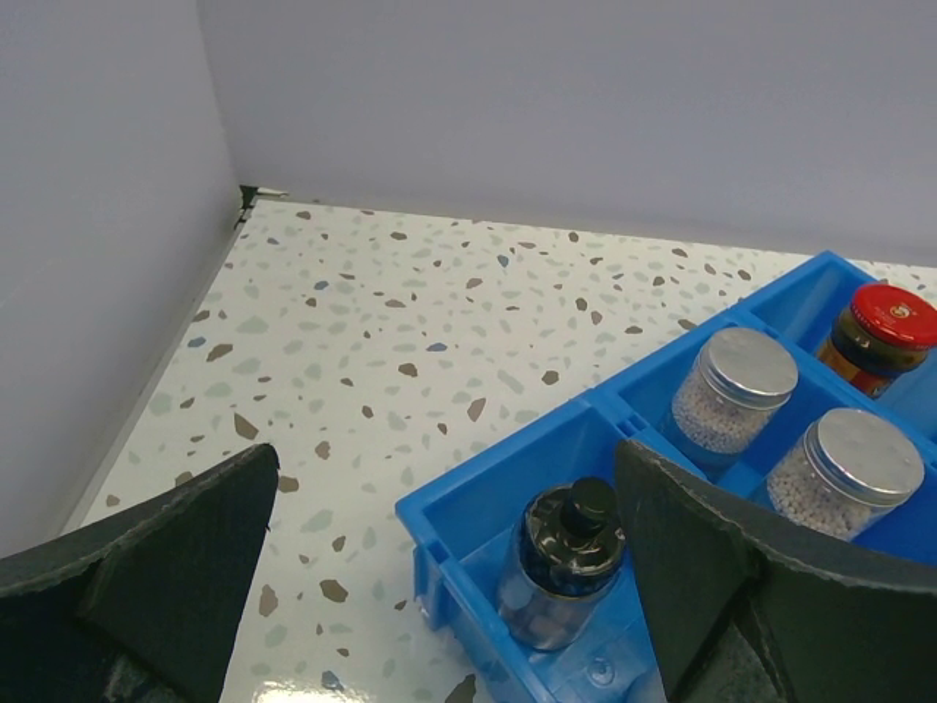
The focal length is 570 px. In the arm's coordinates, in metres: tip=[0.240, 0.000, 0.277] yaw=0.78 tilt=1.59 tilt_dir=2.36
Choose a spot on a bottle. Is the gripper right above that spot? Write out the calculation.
Bottle: pixel (567, 541)
Spot straight below the gripper: (426, 697)
Error right in the picture ≈ 0.068 m
Error up in the picture ≈ 0.049 m
Picture right, in the arm's axes = (cos(yaw), sin(yaw)) = (cos(0.78), sin(0.78)) = (0.711, 0.703)
Picture up, in the arm's axes = (-sin(yaw), cos(yaw)) = (-0.703, 0.711)
Move = error right × picture right + error up × picture up = 0.068 × (0.711, 0.703) + 0.049 × (-0.703, 0.711) = (0.014, 0.083) m
Goal = tip + move = (0.240, 0.000) + (0.014, 0.083) = (0.254, 0.083) m
Length of the move = √(0.014² + 0.083²) = 0.084 m
Lined up (within 0.02 m)? 0.084 ≥ 0.02, so no
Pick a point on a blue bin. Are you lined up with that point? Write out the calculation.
Blue bin: pixel (460, 519)
Spot straight below the gripper: (426, 697)
Error right in the picture ≈ 0.014 m
Error up in the picture ≈ 0.083 m
Picture right, in the arm's axes = (cos(yaw), sin(yaw)) = (cos(0.78), sin(0.78)) = (0.711, 0.703)
Picture up, in the arm's axes = (-sin(yaw), cos(yaw)) = (-0.703, 0.711)
Move = error right × picture right + error up × picture up = 0.014 × (0.711, 0.703) + 0.083 × (-0.703, 0.711) = (-0.048, 0.069) m
Goal = tip + move = (0.240, 0.000) + (-0.048, 0.069) = (0.192, 0.069) m
Length of the move = √((-0.048)² + 0.069²) = 0.084 m
Lined up (within 0.02 m)? 0.084 ≥ 0.02, so no
